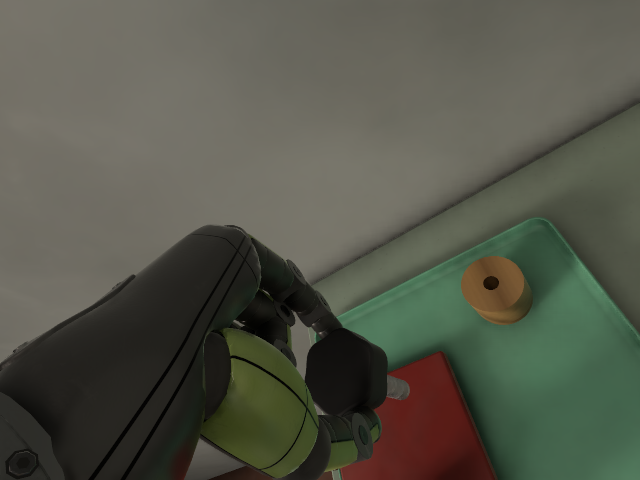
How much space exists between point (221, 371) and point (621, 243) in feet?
1.202

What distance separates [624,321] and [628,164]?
157 mm

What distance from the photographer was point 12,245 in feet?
1.223

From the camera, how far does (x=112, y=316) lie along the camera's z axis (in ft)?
0.270

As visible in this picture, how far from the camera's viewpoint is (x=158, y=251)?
417 mm

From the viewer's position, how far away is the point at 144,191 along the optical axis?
1.149 feet

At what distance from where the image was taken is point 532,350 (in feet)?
1.051

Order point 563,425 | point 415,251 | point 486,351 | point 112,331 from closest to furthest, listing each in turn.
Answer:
1. point 112,331
2. point 563,425
3. point 486,351
4. point 415,251

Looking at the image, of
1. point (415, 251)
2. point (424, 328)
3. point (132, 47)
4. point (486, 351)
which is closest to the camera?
point (132, 47)

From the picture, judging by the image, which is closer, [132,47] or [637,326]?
[132,47]

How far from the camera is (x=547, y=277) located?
1.112 feet

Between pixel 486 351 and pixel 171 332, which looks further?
pixel 486 351

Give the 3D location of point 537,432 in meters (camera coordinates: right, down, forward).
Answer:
(0.172, 0.153, 0.294)

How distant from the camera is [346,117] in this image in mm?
327

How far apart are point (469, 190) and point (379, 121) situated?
15.9 cm

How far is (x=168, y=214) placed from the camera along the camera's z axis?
1.238 feet

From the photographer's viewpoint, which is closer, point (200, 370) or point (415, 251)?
point (200, 370)

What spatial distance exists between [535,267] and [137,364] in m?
0.364

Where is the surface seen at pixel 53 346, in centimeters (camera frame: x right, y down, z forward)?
(-5.2, 2.1, 7.3)

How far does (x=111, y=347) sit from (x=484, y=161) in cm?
40.5

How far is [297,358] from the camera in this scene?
2.341ft

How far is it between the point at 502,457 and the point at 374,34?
1.139ft

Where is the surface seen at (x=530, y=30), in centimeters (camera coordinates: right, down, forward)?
(16.8, -16.7, 29.6)
